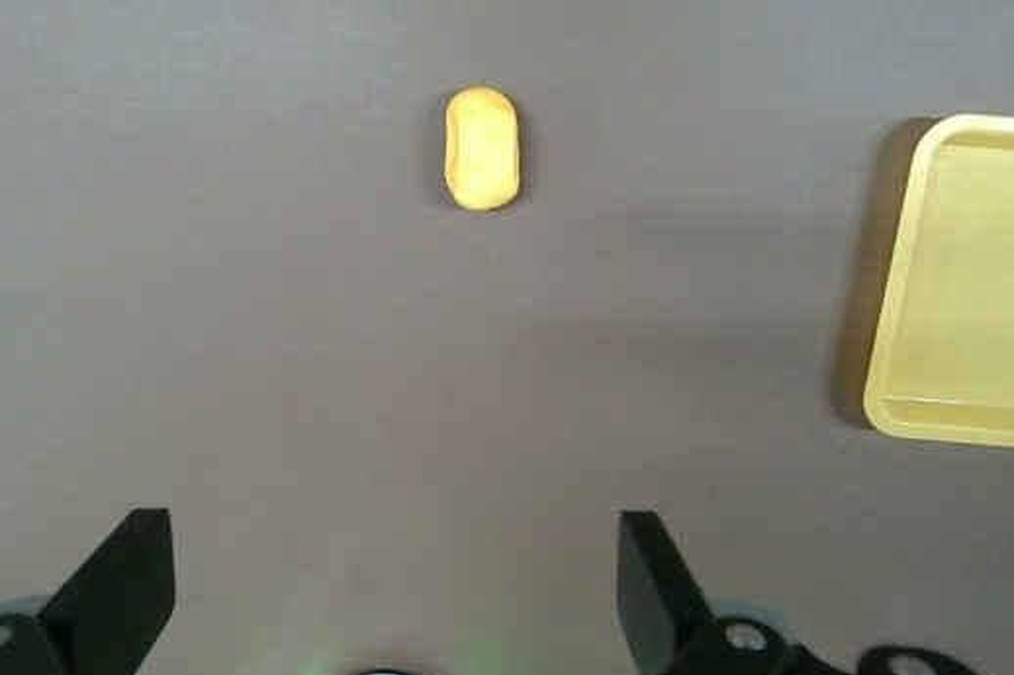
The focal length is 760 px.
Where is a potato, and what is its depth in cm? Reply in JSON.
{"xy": [484, 151], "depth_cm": 56.7}
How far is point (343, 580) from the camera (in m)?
0.701
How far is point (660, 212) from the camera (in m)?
0.617
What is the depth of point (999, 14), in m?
0.571
